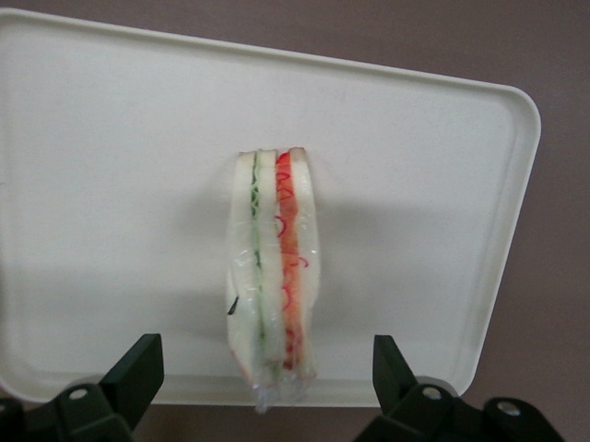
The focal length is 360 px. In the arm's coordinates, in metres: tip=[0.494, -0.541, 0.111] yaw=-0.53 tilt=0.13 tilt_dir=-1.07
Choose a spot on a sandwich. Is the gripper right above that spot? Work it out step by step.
Sandwich: at (274, 276)
Spot straight below the gripper: (268, 311)
Error right in the picture ≈ 0.005 m
Error up in the picture ≈ 0.016 m
Picture right, in the arm's axes = (cos(yaw), sin(yaw)) = (cos(-0.53), sin(-0.53)) = (0.863, -0.506)
Picture up, in the arm's axes = (-sin(yaw), cos(yaw)) = (0.506, 0.863)
Move = error right * picture right + error up * picture up = 0.005 * (0.863, -0.506) + 0.016 * (0.506, 0.863) = (0.012, 0.011) m
Goal = tip + move = (0.494, -0.541) + (0.012, 0.011) = (0.506, -0.530) m
Distance to move = sqrt(0.012^2 + 0.011^2) = 0.016 m
Lined up (within 0.02 m)? 0.016 < 0.02, so yes
